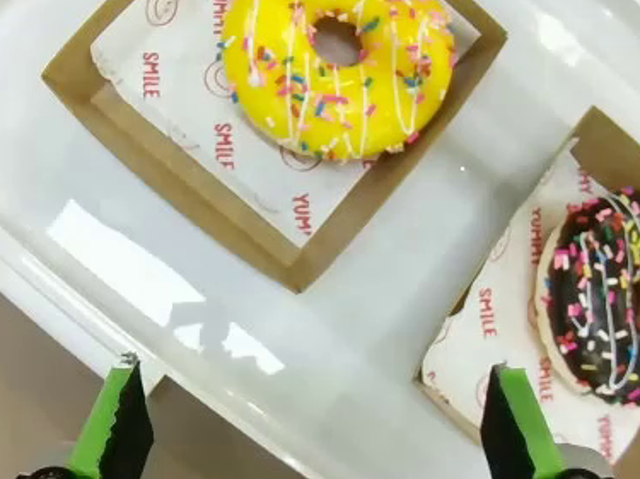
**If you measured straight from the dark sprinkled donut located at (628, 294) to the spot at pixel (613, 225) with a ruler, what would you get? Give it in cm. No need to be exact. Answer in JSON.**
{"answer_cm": 3}

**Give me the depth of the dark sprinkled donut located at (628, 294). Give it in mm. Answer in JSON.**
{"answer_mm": 230}

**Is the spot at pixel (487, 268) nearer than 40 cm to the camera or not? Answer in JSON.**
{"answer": true}

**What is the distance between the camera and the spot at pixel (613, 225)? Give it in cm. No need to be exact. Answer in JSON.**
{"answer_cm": 23}

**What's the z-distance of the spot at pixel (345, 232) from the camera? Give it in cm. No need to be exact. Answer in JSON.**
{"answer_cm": 24}

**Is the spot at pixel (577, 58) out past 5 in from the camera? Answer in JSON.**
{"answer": true}

